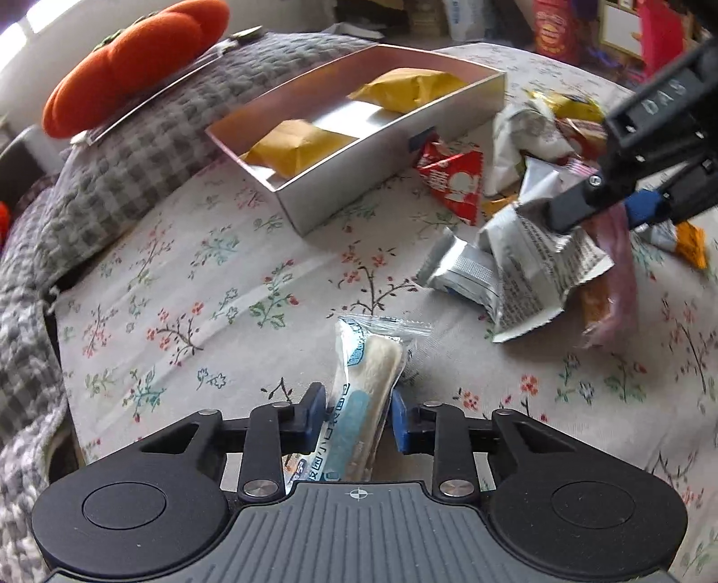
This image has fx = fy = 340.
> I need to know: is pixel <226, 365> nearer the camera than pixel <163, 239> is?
Yes
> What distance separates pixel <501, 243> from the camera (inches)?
5.8
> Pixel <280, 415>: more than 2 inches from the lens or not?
Yes
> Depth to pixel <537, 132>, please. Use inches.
7.2
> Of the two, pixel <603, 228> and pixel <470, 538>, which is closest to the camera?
pixel <470, 538>
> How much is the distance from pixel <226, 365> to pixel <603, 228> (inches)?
8.7
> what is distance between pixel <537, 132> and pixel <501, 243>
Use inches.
4.4
